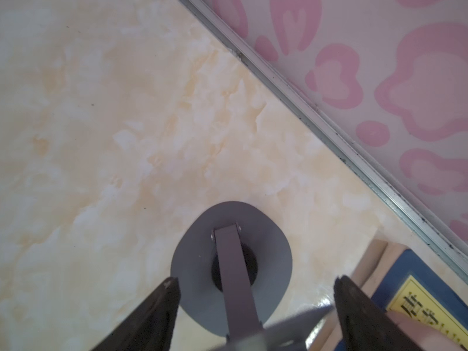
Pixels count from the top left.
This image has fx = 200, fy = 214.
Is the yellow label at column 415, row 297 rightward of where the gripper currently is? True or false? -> True
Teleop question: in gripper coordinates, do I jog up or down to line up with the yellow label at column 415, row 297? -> Down
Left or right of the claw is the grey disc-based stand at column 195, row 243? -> Left
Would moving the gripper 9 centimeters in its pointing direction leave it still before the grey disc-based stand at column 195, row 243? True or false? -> False
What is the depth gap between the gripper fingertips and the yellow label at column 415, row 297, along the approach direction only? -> 2.6 centimeters
